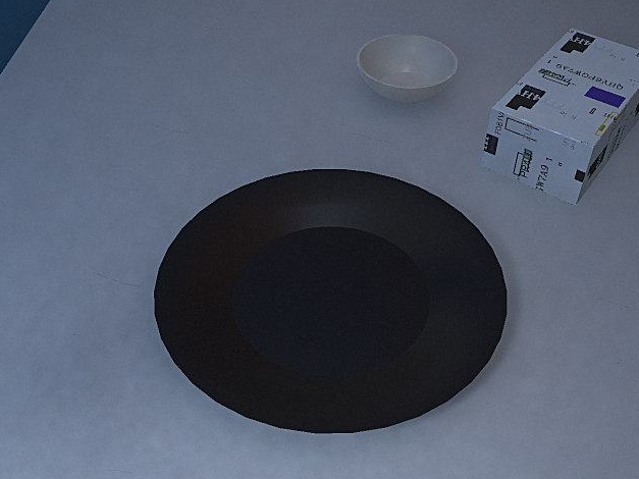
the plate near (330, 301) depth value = 59.5 cm.
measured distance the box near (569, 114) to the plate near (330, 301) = 26.9 cm.
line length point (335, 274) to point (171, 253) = 13.0 cm.
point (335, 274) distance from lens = 61.5 cm.
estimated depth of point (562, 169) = 66.4 cm.
